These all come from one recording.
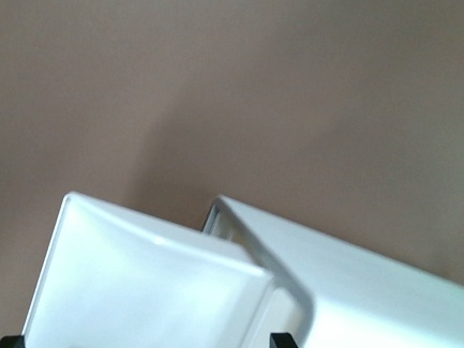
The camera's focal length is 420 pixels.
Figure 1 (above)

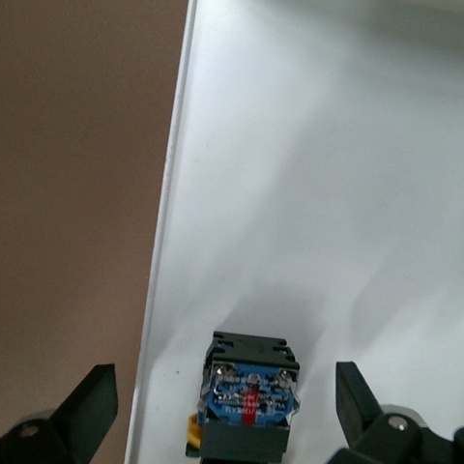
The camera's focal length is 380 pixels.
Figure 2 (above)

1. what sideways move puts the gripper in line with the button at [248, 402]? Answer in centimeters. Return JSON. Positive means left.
{"left_cm": -1.0}
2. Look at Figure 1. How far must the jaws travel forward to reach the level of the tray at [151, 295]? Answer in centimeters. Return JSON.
{"result_cm": 18.3}
